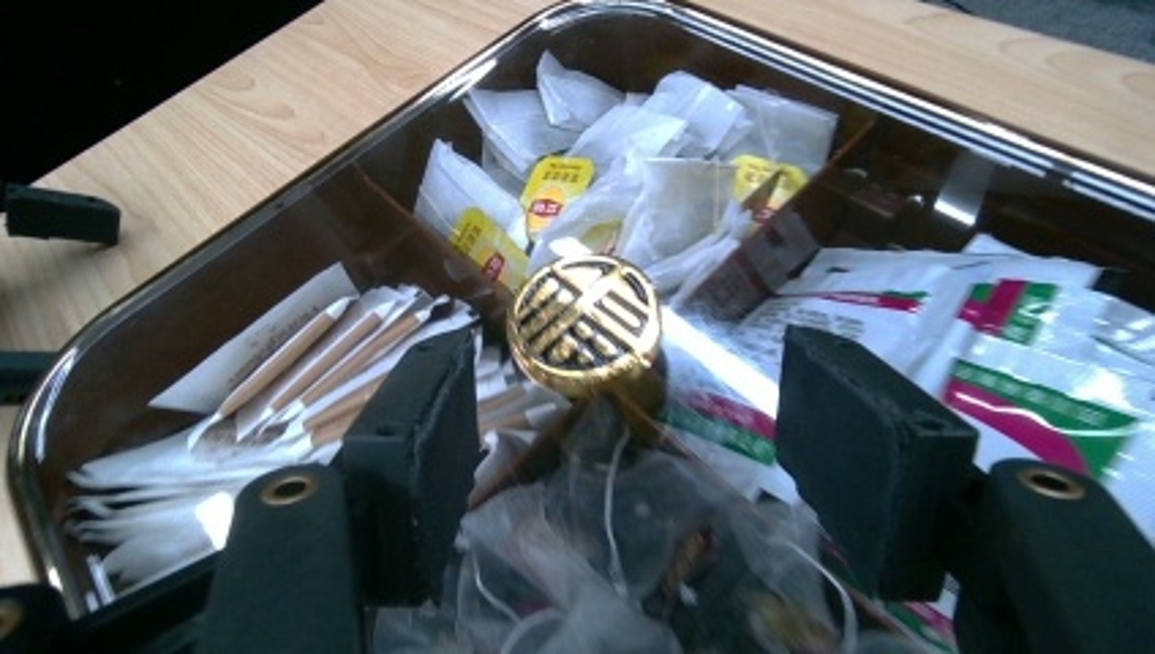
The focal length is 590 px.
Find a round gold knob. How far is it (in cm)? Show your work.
Location: (587, 325)
Endpoints: (508, 332), (660, 332)
Size in pixels = 660 - 508 = 152 px
True size: about 3.3 cm
Depth = focal length * true size / size in pixels = 590 * 3.3 / 152 = 12.8 cm
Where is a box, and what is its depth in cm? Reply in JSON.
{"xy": [83, 374], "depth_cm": 17.2}
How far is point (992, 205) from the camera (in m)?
0.173
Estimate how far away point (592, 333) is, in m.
0.126
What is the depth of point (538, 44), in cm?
23.0
